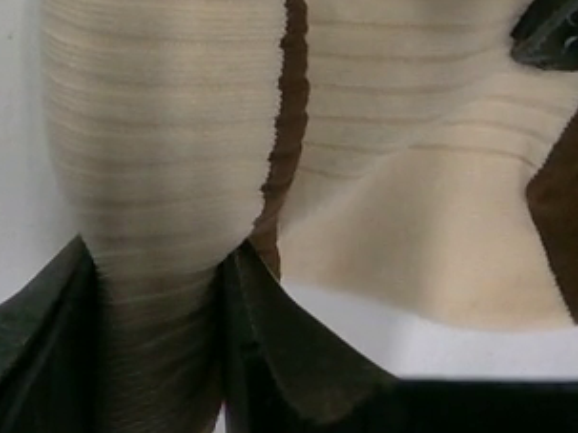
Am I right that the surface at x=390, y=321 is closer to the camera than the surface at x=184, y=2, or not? No.
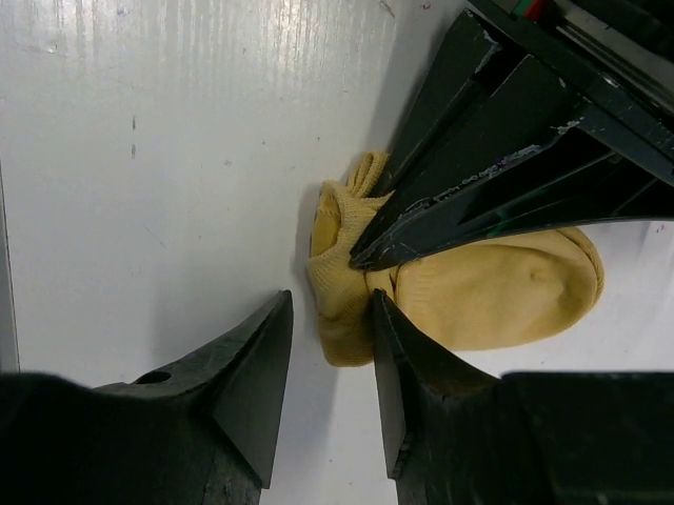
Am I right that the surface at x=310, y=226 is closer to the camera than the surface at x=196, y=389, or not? No.
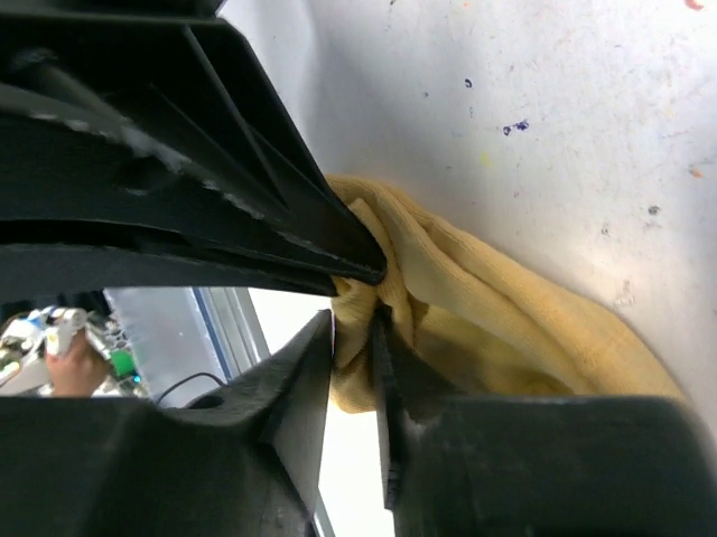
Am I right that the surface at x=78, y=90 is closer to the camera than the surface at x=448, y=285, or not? Yes.
